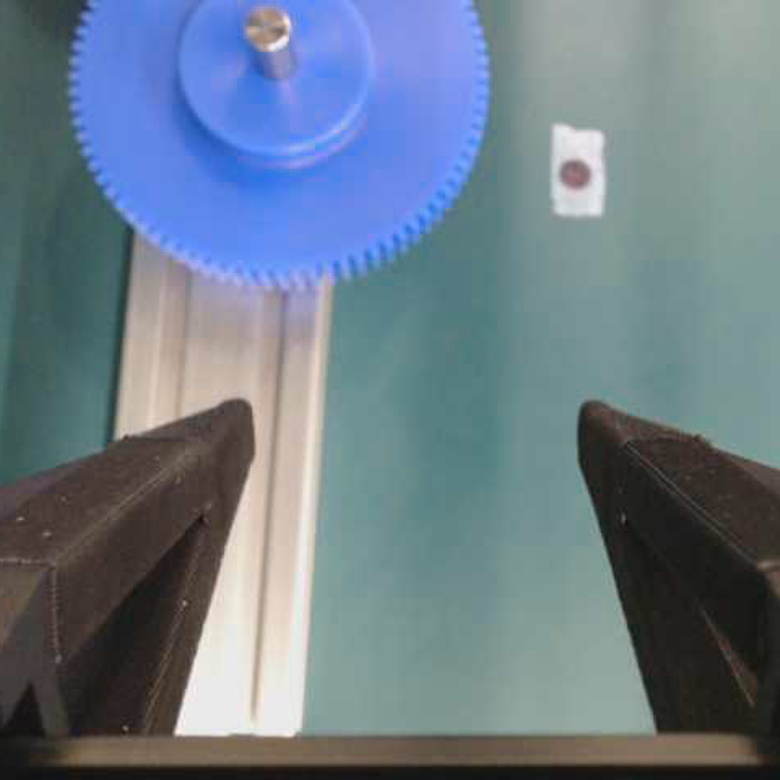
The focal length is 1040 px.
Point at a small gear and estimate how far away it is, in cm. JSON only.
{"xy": [281, 142], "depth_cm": 29.3}
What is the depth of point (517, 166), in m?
0.360
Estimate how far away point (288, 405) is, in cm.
33.1
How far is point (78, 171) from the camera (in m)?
0.357
